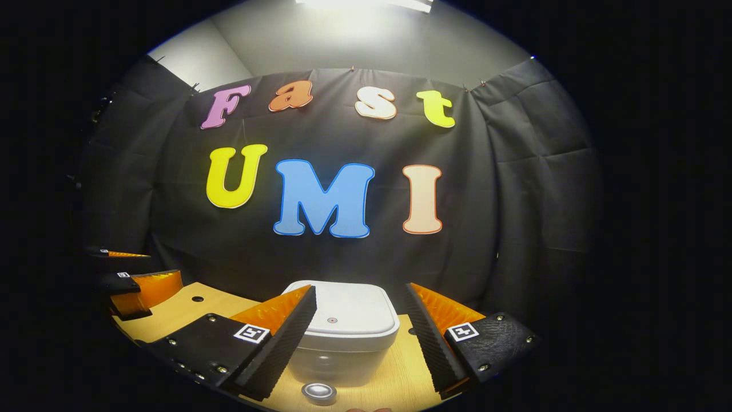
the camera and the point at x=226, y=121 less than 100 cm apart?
yes

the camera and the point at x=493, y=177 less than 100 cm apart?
yes

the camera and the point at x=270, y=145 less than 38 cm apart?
no

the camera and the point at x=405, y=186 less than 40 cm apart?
no

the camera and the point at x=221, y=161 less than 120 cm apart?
yes

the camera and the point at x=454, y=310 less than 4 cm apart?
no

